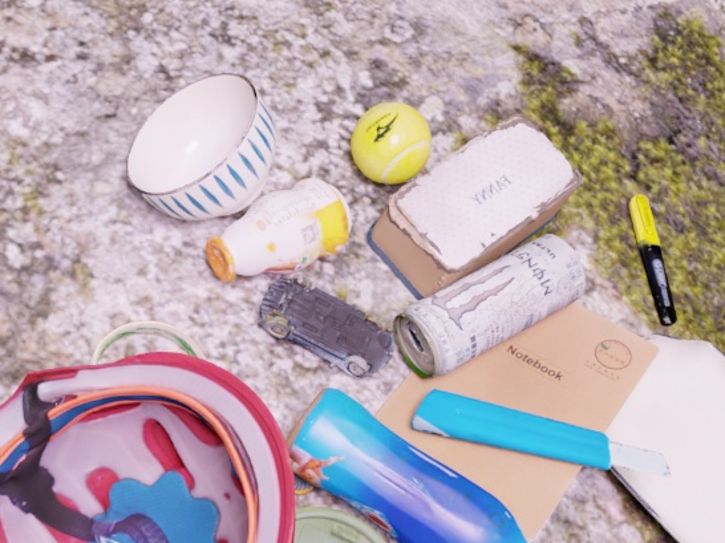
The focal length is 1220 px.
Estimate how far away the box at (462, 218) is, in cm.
97.9
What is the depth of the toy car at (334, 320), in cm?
90.8
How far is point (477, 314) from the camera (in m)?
0.897
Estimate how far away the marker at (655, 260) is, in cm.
103.8
